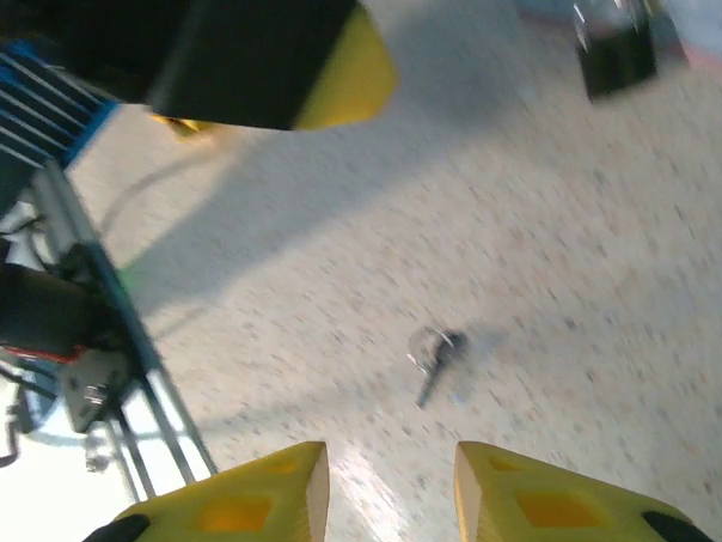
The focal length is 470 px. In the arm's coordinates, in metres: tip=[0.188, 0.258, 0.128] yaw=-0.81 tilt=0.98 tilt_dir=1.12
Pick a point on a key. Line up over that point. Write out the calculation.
Key: pixel (430, 355)
Spot straight below the gripper: (531, 486)
Gap right in the picture ≈ -0.041 m
Gap up in the picture ≈ 0.061 m
Picture right, in the arm's axes = (cos(yaw), sin(yaw)) = (cos(-0.81), sin(-0.81)) = (0.689, -0.724)
Picture up, in the arm's axes = (-sin(yaw), cos(yaw)) = (0.724, 0.689)
Move = gap right · picture right + gap up · picture up = -0.041 · (0.689, -0.724) + 0.061 · (0.724, 0.689) = (0.016, 0.072) m
Target = tip + move = (0.188, 0.258) + (0.016, 0.072) = (0.204, 0.330) m
Length of the move = √(0.016² + 0.072²) = 0.074 m
Lined up before moving (within 0.02 m)? 0.074 ≥ 0.02, so no
